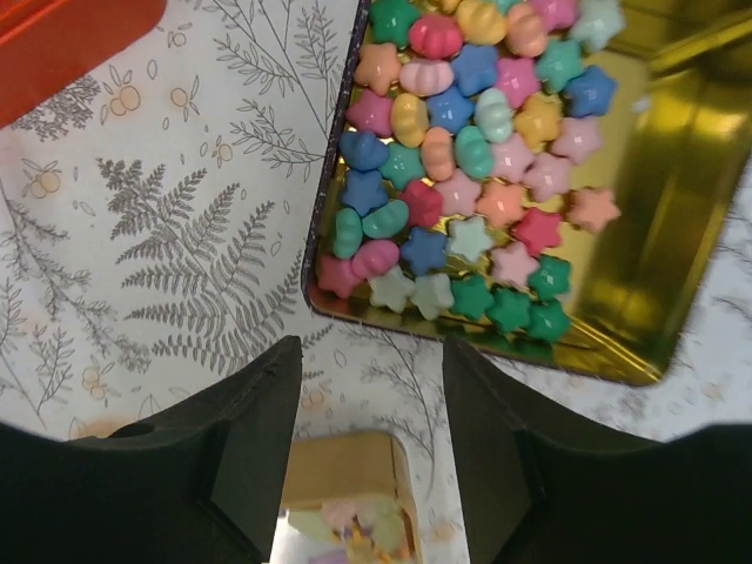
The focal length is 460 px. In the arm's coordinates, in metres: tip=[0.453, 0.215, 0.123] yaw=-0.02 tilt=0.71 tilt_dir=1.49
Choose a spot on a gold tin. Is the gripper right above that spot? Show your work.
Gold tin: pixel (677, 126)
Going straight down, the gripper lands at: (365, 303)
Offset right in the picture: about 0.157 m
Offset up in the picture: about 0.086 m
Picture right, in the arm's axes = (cos(yaw), sin(yaw)) = (cos(-0.02), sin(-0.02)) = (1.000, -0.020)
Picture up, in the arm's axes = (-sin(yaw), cos(yaw)) = (0.020, 1.000)
Move = offset right * picture right + offset up * picture up = 0.157 * (1.000, -0.020) + 0.086 * (0.020, 1.000) = (0.159, 0.083) m
New position = tip + move = (0.453, 0.215) + (0.159, 0.083) = (0.612, 0.298) m
Distance to move = sqrt(0.159^2 + 0.083^2) = 0.179 m
Lined up (within 0.02 m)? 0.179 >= 0.02, so no
